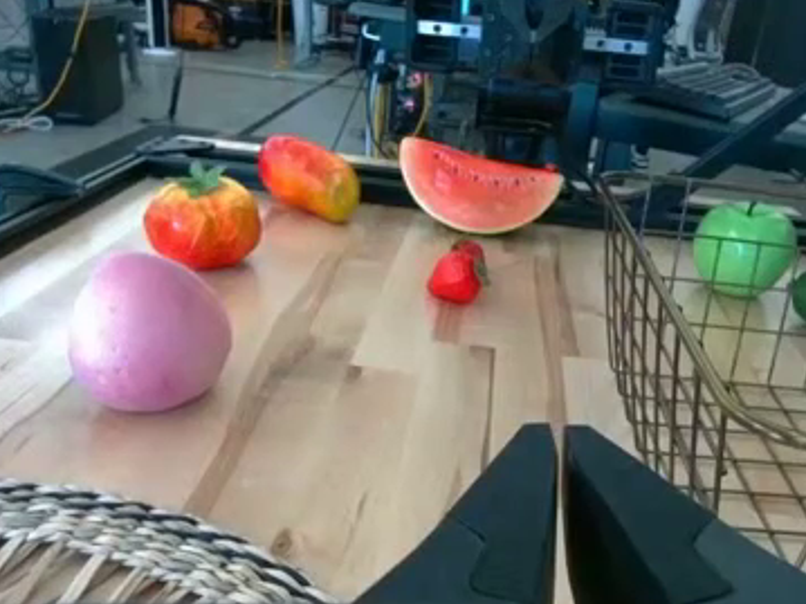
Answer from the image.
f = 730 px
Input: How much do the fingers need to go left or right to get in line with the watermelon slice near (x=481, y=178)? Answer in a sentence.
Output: Relative to the jaws, the side-to-side position of the watermelon slice near (x=481, y=178) is 20 mm left.
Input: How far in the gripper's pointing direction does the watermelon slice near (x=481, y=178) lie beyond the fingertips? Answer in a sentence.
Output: Along the gripper's pointing direction, the watermelon slice near (x=481, y=178) lies ahead of the fingertips by 406 mm.
